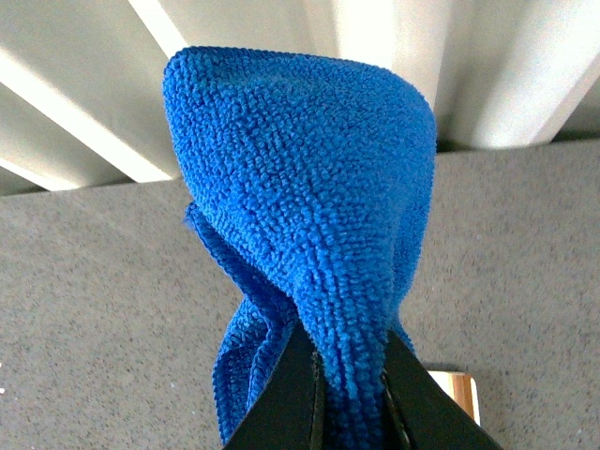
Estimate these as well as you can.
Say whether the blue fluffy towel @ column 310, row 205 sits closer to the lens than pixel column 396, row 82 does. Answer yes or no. yes
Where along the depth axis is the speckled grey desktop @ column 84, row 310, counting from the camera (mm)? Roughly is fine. 432
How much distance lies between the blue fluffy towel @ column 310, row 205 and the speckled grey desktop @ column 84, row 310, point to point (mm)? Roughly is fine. 446
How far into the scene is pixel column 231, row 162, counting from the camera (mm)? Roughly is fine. 87
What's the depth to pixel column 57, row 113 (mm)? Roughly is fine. 357
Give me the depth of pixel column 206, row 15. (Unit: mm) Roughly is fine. 260
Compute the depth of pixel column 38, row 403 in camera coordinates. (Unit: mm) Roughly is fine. 402
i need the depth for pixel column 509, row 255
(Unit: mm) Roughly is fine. 357
